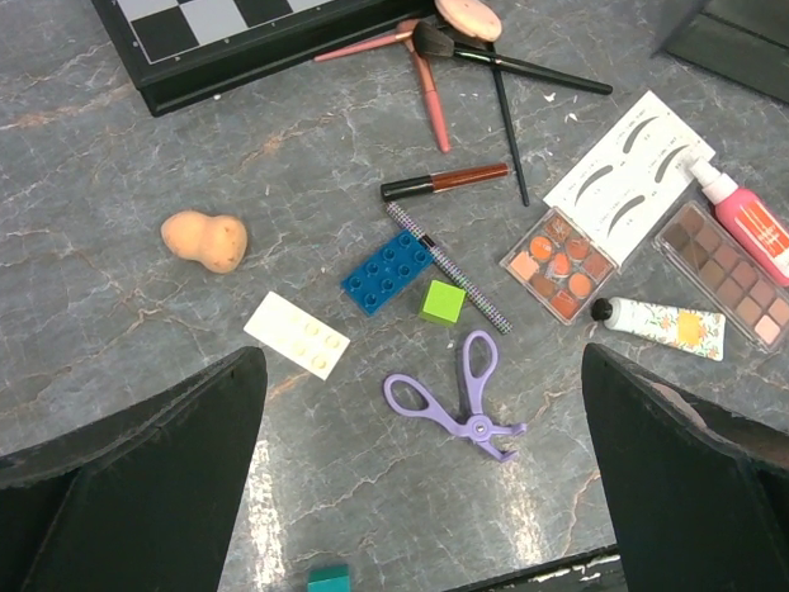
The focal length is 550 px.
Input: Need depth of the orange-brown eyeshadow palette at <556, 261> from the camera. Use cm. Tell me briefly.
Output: About 41.7 centimetres.
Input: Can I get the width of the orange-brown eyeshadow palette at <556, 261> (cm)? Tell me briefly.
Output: 7.0 centimetres
